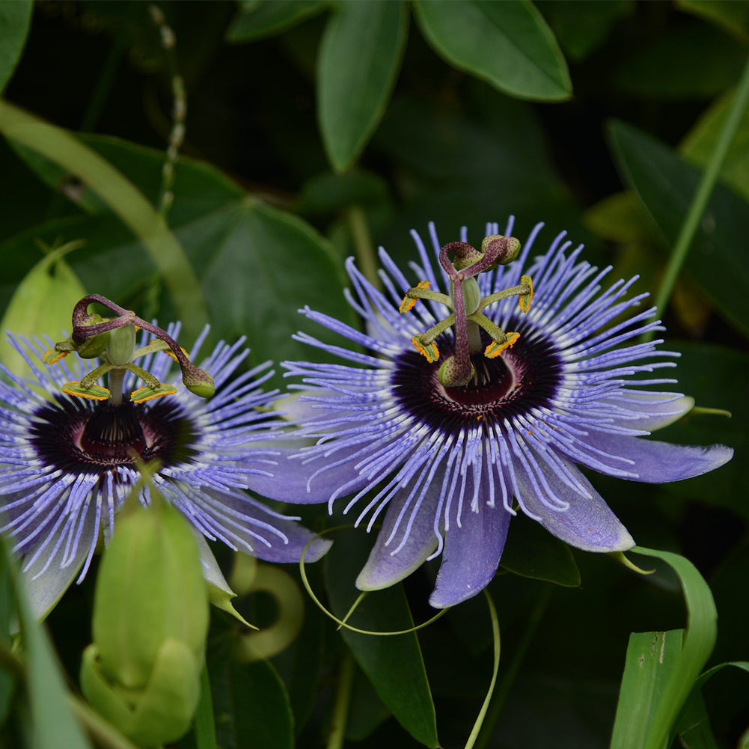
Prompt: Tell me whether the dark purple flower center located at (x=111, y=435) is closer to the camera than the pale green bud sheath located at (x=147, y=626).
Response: no

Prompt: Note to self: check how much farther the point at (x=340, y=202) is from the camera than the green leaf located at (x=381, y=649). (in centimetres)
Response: ~9.9 centimeters

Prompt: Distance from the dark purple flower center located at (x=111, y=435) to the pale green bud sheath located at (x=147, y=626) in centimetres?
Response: ~7.0 centimeters

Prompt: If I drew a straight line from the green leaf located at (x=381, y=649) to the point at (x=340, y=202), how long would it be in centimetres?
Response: ~13.8 centimeters

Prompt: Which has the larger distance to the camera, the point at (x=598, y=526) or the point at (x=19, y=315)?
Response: the point at (x=19, y=315)

